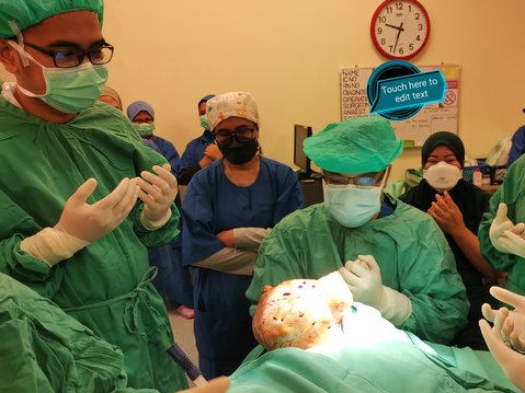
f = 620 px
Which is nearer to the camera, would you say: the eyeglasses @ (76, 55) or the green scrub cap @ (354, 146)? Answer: That's the eyeglasses.
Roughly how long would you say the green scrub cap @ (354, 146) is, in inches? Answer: Around 8.8 in long.
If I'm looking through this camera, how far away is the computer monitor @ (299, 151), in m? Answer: Roughly 2.783 m from the viewpoint.
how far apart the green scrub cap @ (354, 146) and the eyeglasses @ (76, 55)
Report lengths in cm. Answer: Estimated: 60.7 cm.
